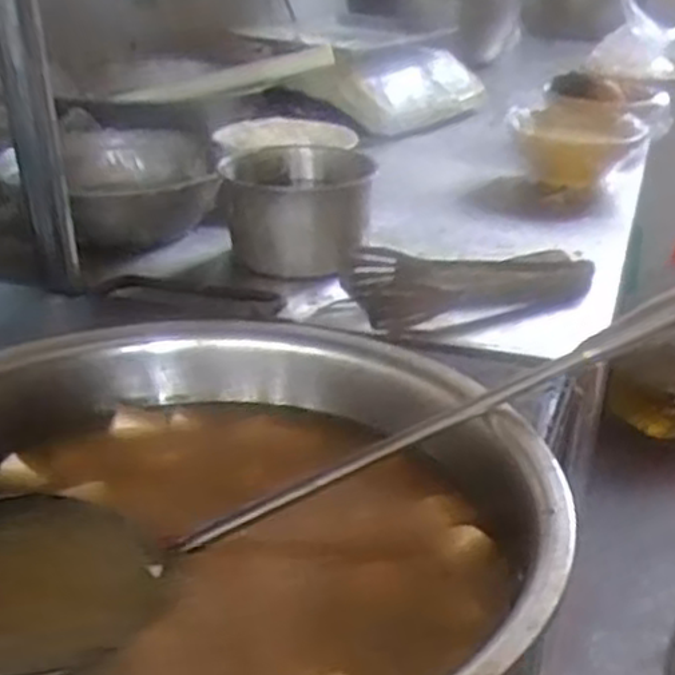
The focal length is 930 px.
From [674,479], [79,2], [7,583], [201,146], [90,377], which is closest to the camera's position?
[7,583]

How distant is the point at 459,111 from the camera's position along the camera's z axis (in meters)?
1.527

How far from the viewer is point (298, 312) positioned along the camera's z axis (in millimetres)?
825

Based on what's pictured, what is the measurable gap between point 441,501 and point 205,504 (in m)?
0.099

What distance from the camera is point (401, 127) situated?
1.384 metres

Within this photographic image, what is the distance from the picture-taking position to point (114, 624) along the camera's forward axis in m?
0.319

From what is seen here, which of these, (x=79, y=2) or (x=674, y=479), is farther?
(x=674, y=479)

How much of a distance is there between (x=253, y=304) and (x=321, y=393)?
0.351 meters

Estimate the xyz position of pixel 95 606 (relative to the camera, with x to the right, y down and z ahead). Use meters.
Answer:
(-0.086, 0.096, 0.330)

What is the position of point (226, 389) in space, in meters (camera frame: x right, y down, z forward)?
(-0.054, 0.026, 0.459)

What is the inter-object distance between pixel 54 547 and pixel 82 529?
0.014 m

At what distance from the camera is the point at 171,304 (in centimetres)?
81.3

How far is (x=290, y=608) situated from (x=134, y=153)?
84.6 cm

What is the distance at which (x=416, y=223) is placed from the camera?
106.7cm

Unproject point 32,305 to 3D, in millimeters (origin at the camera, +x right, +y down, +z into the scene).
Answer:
(-239, -23, 760)

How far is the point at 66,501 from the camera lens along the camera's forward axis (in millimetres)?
389

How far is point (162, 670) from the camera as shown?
304 mm

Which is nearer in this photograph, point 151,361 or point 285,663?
point 285,663

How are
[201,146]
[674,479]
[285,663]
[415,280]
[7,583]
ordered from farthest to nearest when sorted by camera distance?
[674,479]
[201,146]
[415,280]
[7,583]
[285,663]

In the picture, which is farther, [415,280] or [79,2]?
[79,2]

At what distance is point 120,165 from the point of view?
109.2 centimetres

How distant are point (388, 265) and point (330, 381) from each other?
40.0 centimetres

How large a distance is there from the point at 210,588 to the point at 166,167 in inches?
32.65
